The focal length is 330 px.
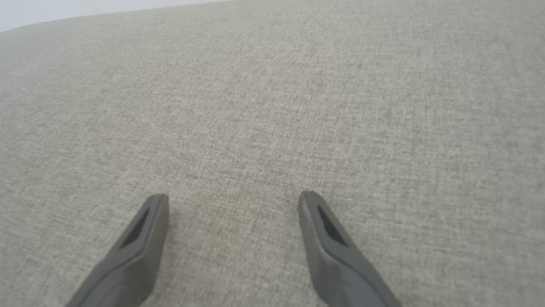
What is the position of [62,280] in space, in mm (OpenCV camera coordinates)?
(-65, 39, 94)

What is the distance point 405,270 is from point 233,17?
0.703 ft

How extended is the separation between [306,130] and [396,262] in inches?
2.51

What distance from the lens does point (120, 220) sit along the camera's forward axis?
110mm

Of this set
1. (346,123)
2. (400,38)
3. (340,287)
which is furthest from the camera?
(400,38)

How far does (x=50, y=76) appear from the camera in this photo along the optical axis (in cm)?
21.9

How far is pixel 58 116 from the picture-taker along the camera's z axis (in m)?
0.173

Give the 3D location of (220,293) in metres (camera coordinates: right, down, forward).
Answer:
(-0.014, 0.037, 0.084)

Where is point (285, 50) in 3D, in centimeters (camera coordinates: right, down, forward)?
(0.7, -5.4, 18.6)

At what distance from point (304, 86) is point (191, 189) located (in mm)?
71

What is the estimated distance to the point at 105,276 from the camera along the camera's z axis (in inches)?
2.86

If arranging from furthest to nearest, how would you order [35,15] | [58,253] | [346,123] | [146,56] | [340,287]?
1. [35,15]
2. [146,56]
3. [346,123]
4. [58,253]
5. [340,287]

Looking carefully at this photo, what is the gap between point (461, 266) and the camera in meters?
0.080

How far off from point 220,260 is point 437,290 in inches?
2.20

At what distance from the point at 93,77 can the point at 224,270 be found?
0.171 meters

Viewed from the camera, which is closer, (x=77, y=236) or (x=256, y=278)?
(x=256, y=278)

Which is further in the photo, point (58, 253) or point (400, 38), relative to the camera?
point (400, 38)

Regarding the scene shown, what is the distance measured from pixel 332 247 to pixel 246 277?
25 mm

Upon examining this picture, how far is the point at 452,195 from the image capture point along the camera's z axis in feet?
0.303

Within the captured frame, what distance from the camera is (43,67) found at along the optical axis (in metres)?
0.237

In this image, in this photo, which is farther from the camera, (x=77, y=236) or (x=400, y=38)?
(x=400, y=38)

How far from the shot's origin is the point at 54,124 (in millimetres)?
167

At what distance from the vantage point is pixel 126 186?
12.3 cm
